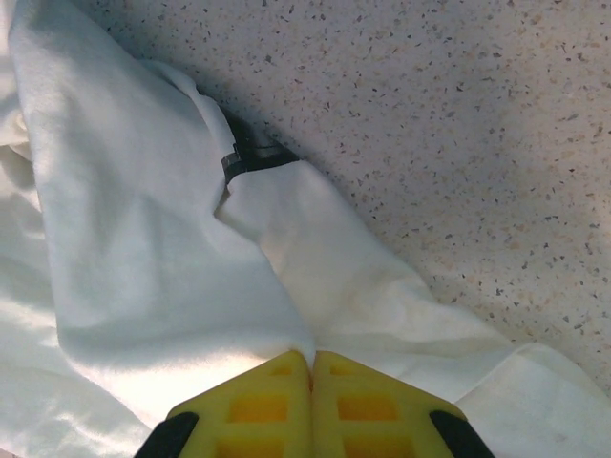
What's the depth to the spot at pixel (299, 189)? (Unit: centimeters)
18.3 cm
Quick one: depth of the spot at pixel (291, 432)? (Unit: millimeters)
58 mm
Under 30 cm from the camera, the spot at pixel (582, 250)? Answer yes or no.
Yes
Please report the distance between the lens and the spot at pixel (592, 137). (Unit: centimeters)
16.6 cm
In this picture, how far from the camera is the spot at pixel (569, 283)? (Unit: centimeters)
16.8 cm
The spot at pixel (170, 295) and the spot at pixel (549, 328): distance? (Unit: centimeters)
17.2 cm
